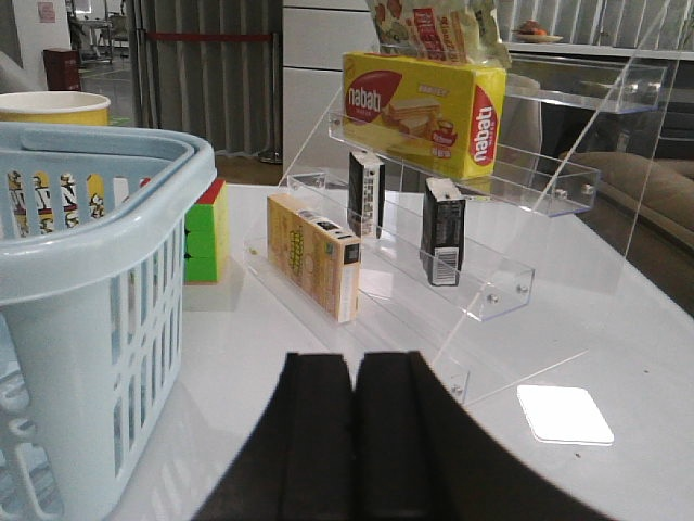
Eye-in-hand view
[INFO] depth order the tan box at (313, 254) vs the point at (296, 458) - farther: the tan box at (313, 254)
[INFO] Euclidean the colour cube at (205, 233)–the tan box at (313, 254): 120 mm
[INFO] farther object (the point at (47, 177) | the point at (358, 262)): the point at (358, 262)
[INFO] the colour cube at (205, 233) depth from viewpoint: 548 mm
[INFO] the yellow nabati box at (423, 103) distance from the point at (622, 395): 295 mm
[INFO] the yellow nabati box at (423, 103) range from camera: 478 mm
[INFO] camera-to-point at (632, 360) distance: 483 mm
